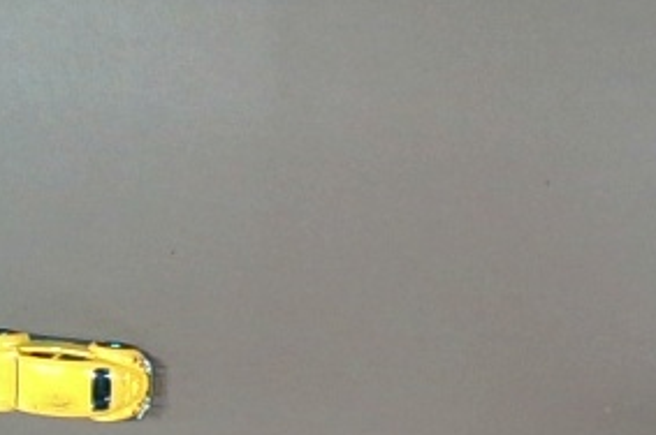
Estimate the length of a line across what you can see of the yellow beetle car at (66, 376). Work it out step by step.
Actual size ~ 4.6 cm
Opposite edges: (62, 418), (70, 339)
Size in pixels = sqrt((70 - 62)**2 + (418 - 339)**2) = 79 px
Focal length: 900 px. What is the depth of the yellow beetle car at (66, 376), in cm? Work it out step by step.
Distance = focal length * actual size / size in pixels = 900 * 4.6 / 79 = 52.4 cm
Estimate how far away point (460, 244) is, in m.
0.52
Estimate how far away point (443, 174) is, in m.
0.52
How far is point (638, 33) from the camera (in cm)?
49.8
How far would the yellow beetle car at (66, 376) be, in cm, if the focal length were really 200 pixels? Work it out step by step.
Distance = focal length * actual size / size in pixels = 200 * 4.6 / 79 = 11.6 cm
